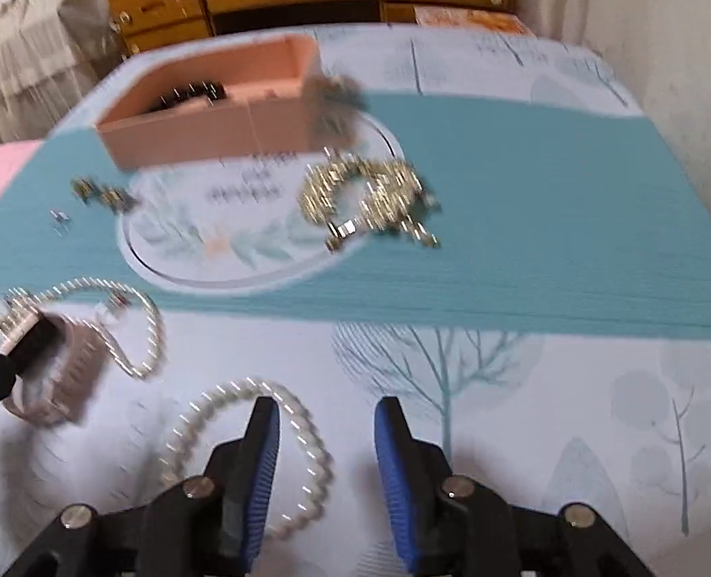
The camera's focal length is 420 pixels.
Prompt: Give me the depth of the surface at x=330, y=222. Tell me briefly.
Response: Looks like 0.233 m.

Prompt: camera to the surface at x=157, y=117 distance pls
Tell me briefly.
Response: 0.252 m or so.

Prompt: I'd like the distance from the camera to the surface at x=288, y=21. Answer in a sentence.
Response: I'd estimate 0.976 m.

Prompt: Could you estimate how far the surface at x=412, y=298 is from the camera? Tell me briefly.
Response: Estimated at 0.201 m.

